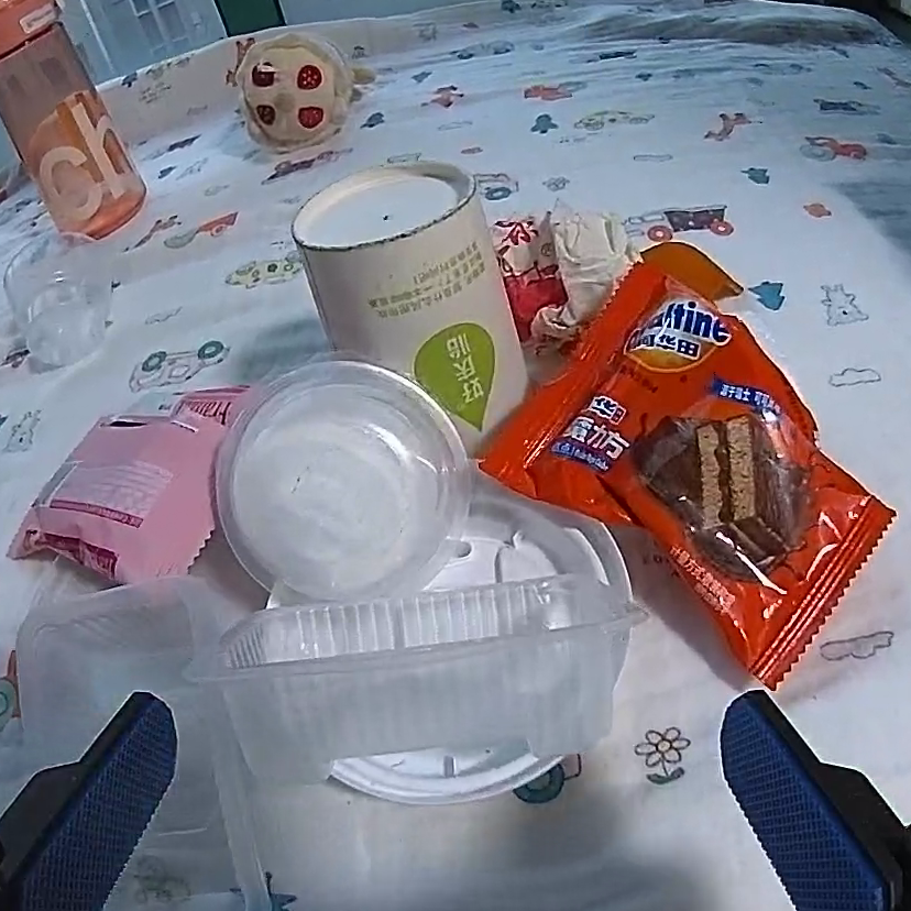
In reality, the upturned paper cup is 5.1 cm wide.
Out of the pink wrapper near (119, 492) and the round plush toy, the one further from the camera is the round plush toy.
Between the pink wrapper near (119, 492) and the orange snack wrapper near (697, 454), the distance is 16.5 cm.
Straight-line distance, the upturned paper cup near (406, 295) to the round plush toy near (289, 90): 31.2 cm.
